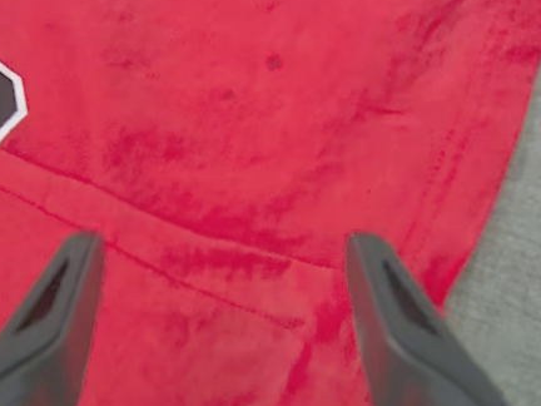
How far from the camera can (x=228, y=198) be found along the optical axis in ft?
0.57

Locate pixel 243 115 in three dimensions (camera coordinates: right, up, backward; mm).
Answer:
(-9, 26, -186)

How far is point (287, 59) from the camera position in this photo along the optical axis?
0.19m

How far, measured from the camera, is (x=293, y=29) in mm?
199

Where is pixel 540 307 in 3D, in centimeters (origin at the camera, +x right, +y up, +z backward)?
(6.8, -2.7, -16.1)

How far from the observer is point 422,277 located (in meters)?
0.16

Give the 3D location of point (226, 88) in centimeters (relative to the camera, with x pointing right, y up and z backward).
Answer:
(-1.4, 3.6, -19.0)

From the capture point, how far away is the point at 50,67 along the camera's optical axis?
19.7 cm

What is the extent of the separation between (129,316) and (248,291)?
0.03m

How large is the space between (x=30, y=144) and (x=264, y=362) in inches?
3.88

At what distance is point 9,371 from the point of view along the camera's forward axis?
0.247 ft

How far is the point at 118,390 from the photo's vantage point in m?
0.15

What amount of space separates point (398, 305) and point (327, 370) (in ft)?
0.22

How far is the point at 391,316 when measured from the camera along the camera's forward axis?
0.291ft

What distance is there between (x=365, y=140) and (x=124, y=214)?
0.07 metres

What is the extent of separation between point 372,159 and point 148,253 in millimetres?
69

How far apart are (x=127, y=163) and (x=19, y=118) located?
4.3cm

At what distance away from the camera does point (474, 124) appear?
180mm
